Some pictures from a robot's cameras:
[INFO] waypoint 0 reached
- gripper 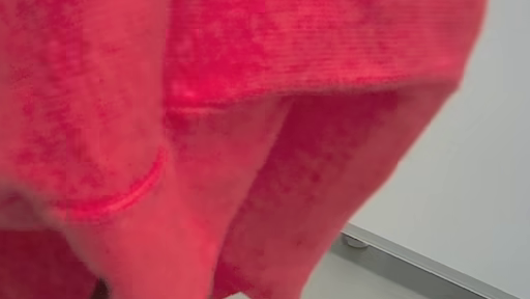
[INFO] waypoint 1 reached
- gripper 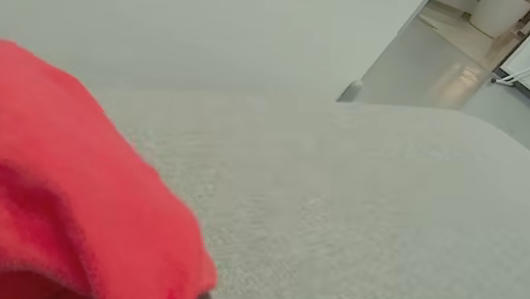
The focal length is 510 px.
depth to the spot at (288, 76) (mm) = 1001
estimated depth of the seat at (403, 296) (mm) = 305
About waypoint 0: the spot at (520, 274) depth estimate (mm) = 627
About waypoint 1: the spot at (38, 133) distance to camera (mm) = 85
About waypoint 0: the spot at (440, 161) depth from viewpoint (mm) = 614
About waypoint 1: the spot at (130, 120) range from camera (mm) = 306
